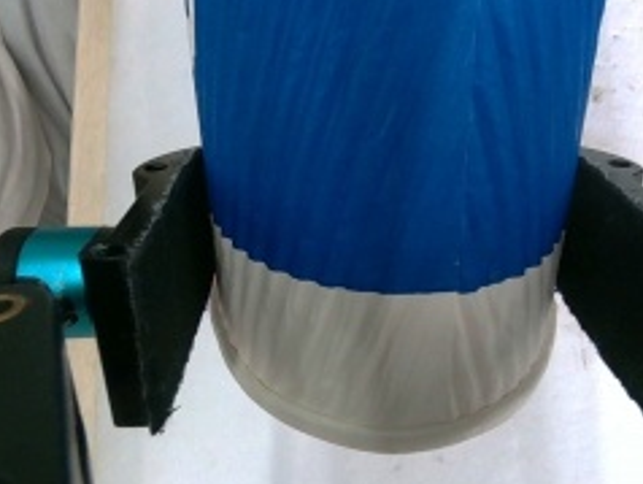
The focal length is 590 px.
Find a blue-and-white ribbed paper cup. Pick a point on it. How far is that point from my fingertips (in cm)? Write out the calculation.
Where the fingertips would meet: pixel (381, 255), depth ≈ 11.2 cm
Blue-and-white ribbed paper cup: pixel (395, 12), depth ≈ 6.7 cm
Ahead = object depth - fingertip depth = 6.7 - 11.2 = -4.5 cm
Right of the fingertips ≈ -0.2 cm
Down from the fingertips ≈ -3.0 cm
Distance = √(ahead² + right² + down²) = √((-4.5)² + (-0.2)² + (-3.0)²) = 5.4 cm
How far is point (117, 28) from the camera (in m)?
0.218
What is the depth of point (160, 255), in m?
0.084
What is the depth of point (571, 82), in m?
0.079
